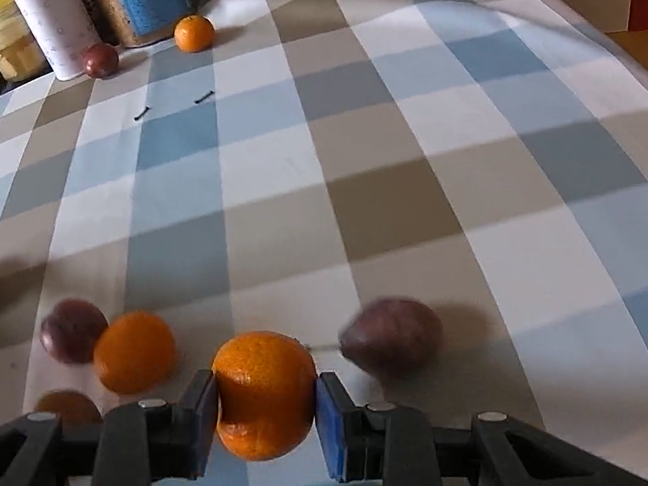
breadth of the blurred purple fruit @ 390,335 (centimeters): 3.7
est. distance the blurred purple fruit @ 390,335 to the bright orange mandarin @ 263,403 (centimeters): 8.1
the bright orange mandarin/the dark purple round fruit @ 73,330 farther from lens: dark purple round fruit
